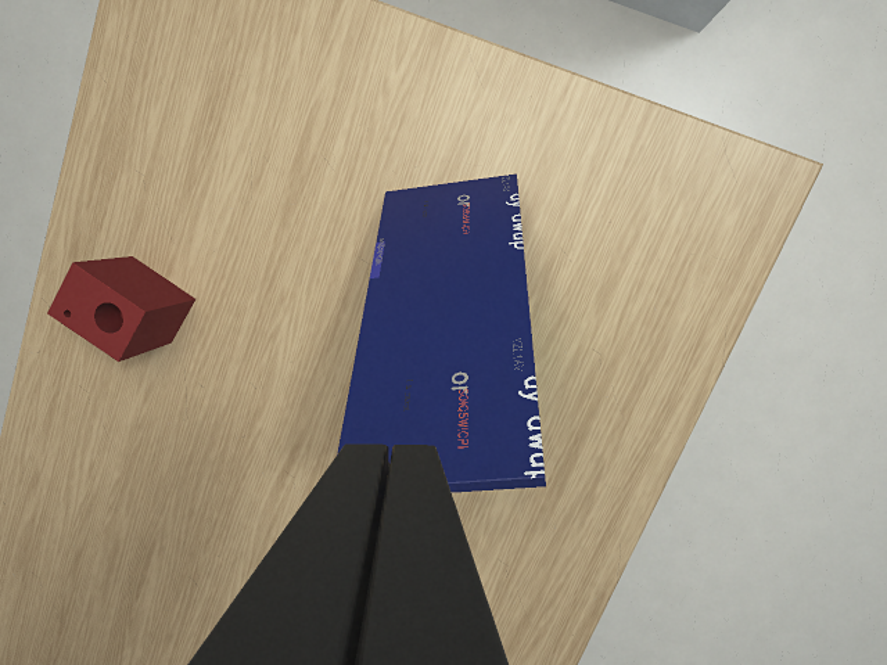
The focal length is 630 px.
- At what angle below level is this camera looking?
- ~77 deg
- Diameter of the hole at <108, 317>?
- ~0.8 in
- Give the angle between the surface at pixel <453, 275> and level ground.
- ~56 deg
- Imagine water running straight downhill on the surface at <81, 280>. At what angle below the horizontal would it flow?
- ~1 deg
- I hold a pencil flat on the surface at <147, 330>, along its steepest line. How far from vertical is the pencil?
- ~0 deg
